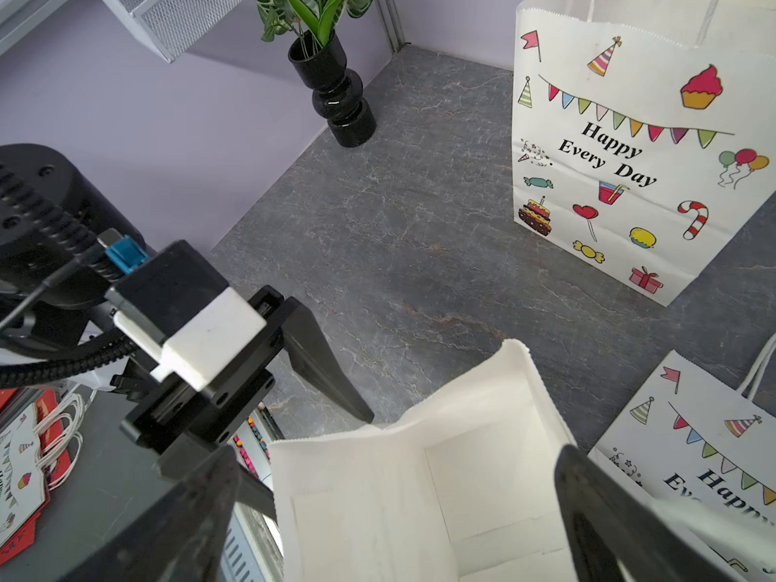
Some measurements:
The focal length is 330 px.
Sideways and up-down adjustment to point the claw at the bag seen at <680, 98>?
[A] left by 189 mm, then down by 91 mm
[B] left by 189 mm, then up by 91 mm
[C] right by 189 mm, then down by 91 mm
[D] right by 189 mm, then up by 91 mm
D
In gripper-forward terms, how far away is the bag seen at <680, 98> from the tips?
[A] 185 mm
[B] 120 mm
A
